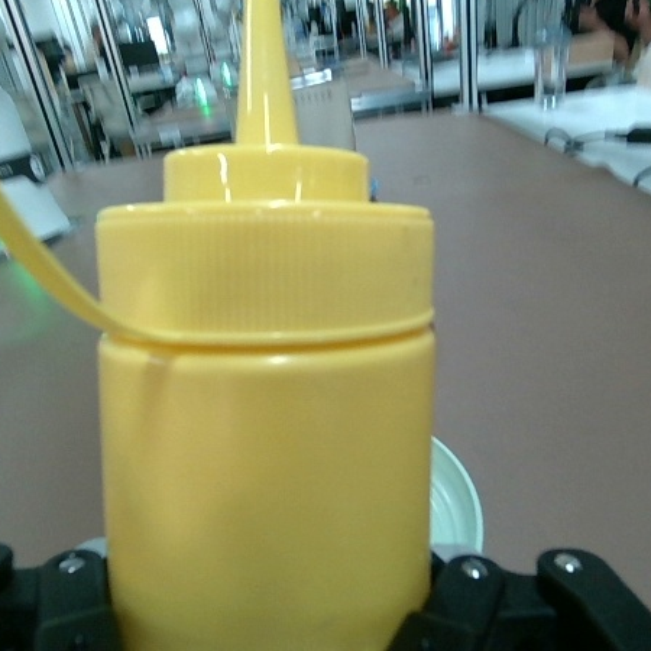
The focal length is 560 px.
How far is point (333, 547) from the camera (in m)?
0.083
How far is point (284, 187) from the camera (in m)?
0.088
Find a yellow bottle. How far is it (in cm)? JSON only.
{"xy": [269, 434], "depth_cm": 7.9}
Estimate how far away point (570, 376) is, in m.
0.440
